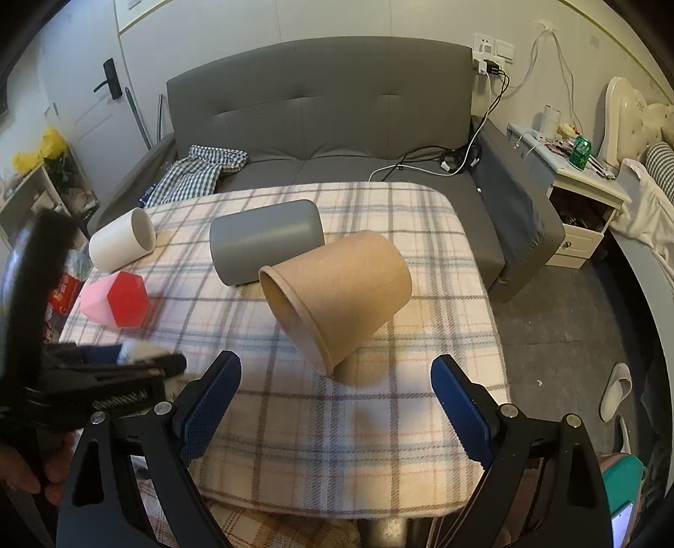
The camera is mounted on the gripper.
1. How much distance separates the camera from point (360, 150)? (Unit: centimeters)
Approximately 80.2 centimeters
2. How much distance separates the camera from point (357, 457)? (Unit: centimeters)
Approximately 15.4 centimeters
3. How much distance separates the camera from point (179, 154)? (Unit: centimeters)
Approximately 85.8 centimeters
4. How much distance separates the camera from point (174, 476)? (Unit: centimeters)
Approximately 4.1 centimeters
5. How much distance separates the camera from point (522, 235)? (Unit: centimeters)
Approximately 47.0 centimeters
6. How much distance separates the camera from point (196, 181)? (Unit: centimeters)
Approximately 70.2 centimeters
